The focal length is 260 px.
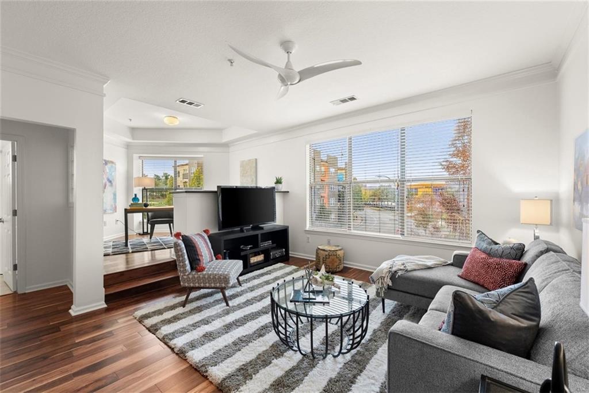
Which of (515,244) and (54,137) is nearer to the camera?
(515,244)

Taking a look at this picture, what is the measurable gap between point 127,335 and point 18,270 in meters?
2.26

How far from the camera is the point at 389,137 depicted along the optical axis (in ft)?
13.7

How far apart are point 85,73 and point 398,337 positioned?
3796 mm

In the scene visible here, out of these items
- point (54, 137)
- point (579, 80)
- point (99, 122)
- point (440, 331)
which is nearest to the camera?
point (440, 331)

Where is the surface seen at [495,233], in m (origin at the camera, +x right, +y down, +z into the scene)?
(2.50, 0.46, 3.28)

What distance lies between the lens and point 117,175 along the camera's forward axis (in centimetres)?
636

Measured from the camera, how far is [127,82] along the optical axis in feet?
10.4

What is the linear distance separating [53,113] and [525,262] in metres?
4.67

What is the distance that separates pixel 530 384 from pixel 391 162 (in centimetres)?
350

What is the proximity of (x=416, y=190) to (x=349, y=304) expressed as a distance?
2.45 meters

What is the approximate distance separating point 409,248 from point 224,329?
9.30ft

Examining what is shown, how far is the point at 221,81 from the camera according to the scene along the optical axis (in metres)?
3.20

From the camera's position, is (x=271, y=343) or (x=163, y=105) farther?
(x=163, y=105)

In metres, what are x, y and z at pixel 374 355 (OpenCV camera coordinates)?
(0.63, 1.24, 2.06)

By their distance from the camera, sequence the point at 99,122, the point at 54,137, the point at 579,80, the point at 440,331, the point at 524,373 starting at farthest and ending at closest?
the point at 54,137
the point at 99,122
the point at 579,80
the point at 440,331
the point at 524,373

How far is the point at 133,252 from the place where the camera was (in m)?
4.50

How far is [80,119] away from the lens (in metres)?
2.90

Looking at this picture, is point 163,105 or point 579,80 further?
point 163,105

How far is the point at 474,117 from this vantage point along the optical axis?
340cm

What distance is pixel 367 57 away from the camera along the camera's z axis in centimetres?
266

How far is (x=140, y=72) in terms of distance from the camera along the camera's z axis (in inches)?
116

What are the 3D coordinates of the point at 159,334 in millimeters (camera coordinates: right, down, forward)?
(-1237, 1255, 2410)
